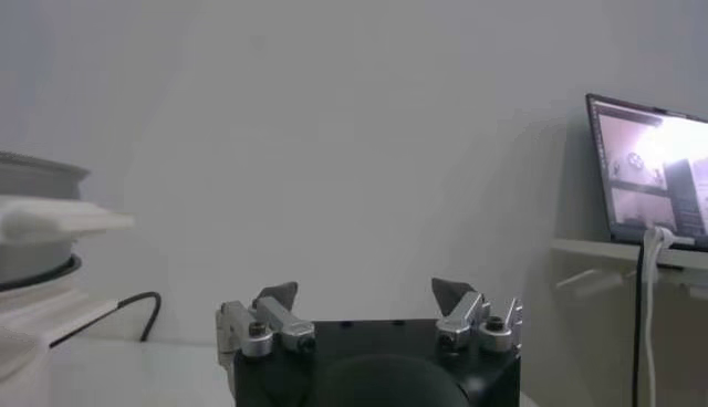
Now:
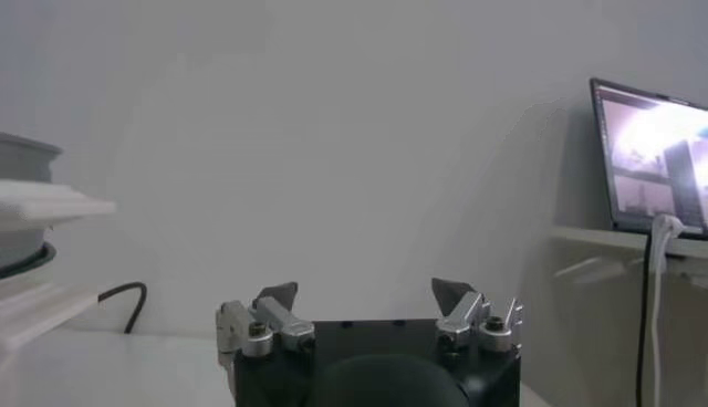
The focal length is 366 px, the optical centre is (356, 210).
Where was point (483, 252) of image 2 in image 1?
[484, 264]
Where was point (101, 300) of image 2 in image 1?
[120, 306]
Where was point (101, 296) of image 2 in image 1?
[120, 303]
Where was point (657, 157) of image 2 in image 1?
[656, 170]
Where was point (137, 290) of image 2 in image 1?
[152, 299]
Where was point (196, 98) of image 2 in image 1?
[208, 120]
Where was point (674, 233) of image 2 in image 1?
[665, 244]
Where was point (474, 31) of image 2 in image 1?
[471, 52]
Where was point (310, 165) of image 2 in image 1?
[315, 181]
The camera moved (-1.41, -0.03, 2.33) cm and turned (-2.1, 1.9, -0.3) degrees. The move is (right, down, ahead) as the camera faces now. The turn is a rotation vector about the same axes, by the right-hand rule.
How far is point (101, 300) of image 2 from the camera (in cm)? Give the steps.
In image 1: (120, 306)
Lens distortion: small
Without the rotation = (120, 306) rotated by (2.1, -1.9, 0.3) degrees = (104, 292)
Parallax in y = 292 - 300 = -8 px, too small to triangulate
Estimated depth ~ 46.1 cm
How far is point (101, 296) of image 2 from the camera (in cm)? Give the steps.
In image 1: (120, 303)
Lens distortion: small
Without the rotation = (120, 303) rotated by (2.1, -1.9, 0.3) degrees = (104, 289)
Parallax in y = 289 - 296 = -7 px, too small to triangulate
Estimated depth ~ 46.1 cm
